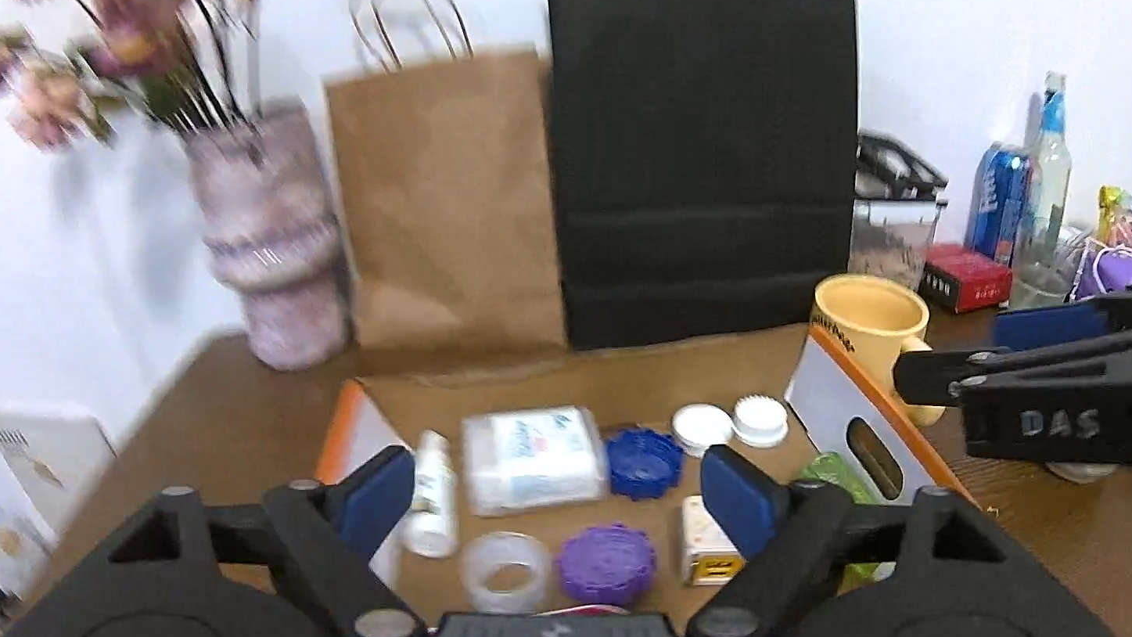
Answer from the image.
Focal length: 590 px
(1) Trimming one side off the image so that the part of the cardboard box seen at (875, 415) is cut out, which side goes, the right or left?
Solution: right
(2) Someone behind the camera has a finger on the small white bottle seen at (433, 494). Should I tell them to slide it right or left to reach the blue lid?
Solution: right
(3) If every pixel's x were replaced by width minus x, which side would the cardboard box seen at (875, 415) land on, right or left?
Solution: left
